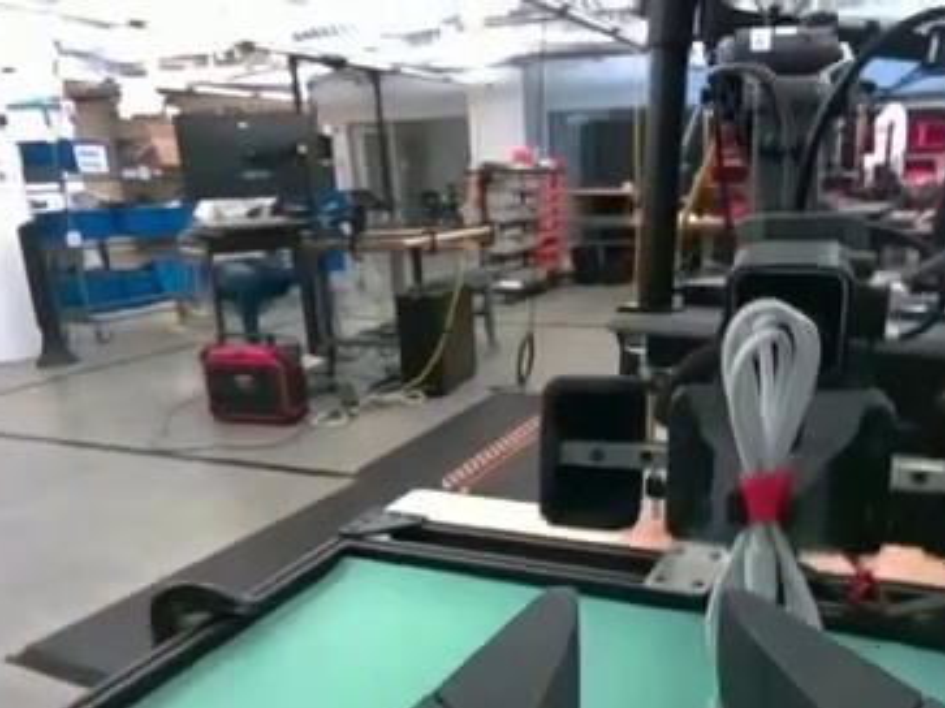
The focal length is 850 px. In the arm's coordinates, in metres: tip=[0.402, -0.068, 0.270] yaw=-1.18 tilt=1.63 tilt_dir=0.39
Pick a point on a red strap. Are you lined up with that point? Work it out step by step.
Red strap: pixel (766, 485)
Spot straight below the gripper: below the image
Gap right in the image ≈ 0.049 m
Gap up in the image ≈ 0.145 m
Image right, in the arm's axes = (cos(yaw), sin(yaw)) = (cos(-1.18), sin(-1.18)) = (0.381, -0.925)
Image up, in the arm's axes = (-sin(yaw), cos(yaw)) = (0.925, 0.381)
Move = gap right × image right + gap up × image up = 0.049 × (0.381, -0.925) + 0.145 × (0.925, 0.381) = (0.153, 0.010) m
New position = tip + move = (0.402, -0.068) + (0.153, 0.010) = (0.555, -0.058) m
Length of the move = √(0.153² + 0.010²) = 0.153 m
Lined up (within 0.02 m)? 0.153 ≥ 0.02, so no
